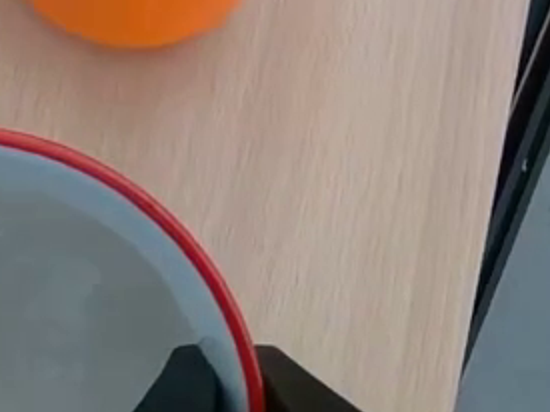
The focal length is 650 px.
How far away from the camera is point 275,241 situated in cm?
19.7

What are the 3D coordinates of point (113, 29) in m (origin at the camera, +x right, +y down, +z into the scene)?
(-0.042, -0.046, 0.166)

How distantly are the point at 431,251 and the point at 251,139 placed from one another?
6.8 centimetres

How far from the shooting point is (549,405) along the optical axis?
1262mm

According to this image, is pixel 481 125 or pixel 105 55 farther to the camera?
pixel 481 125

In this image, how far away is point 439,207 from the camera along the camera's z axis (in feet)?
0.702

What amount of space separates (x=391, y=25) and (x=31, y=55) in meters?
0.108

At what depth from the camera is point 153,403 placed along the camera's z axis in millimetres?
78

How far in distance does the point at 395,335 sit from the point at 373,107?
0.232 ft

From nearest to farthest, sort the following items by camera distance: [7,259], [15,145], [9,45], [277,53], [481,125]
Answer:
[15,145], [7,259], [9,45], [277,53], [481,125]

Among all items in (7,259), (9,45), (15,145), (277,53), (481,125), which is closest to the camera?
(15,145)

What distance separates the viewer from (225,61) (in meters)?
0.191

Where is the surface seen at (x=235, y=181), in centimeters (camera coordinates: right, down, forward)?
(-1.2, -0.7, 19.3)

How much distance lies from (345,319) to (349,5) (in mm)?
94

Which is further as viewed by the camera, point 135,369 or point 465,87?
point 465,87

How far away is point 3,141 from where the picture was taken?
85 mm

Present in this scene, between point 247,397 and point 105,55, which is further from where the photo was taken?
point 105,55

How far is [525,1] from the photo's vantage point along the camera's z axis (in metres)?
0.223

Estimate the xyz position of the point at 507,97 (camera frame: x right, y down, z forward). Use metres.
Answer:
(0.071, -0.034, 0.222)

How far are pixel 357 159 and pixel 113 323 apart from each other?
102mm

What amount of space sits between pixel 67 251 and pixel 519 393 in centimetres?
126.2

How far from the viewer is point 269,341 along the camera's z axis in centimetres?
19.7

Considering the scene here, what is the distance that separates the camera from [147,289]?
125 mm
